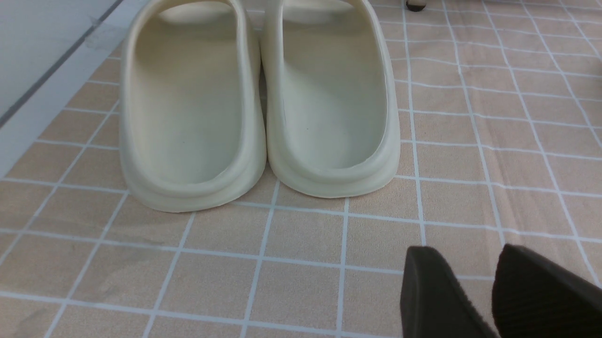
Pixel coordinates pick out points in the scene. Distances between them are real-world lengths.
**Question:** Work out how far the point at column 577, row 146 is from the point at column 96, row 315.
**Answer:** The real-world distance between the point at column 577, row 146 and the point at column 96, row 315 is approximately 33.4 centimetres.

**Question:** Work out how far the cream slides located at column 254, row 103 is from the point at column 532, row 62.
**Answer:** The real-world distance between the cream slides located at column 254, row 103 and the point at column 532, row 62 is approximately 28.2 centimetres.

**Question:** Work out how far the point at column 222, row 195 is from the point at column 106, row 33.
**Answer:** The real-world distance between the point at column 222, row 195 and the point at column 106, row 33 is approximately 28.4 centimetres.

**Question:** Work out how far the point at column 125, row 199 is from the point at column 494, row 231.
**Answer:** The real-world distance between the point at column 125, row 199 and the point at column 494, row 231 is approximately 23.0 centimetres.

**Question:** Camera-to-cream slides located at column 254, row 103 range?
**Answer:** From the viewpoint of this photo, the cream slides located at column 254, row 103 are 27.9 centimetres away.

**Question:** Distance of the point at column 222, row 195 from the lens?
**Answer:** Measured from the camera, the point at column 222, row 195 is 25.8 centimetres away.

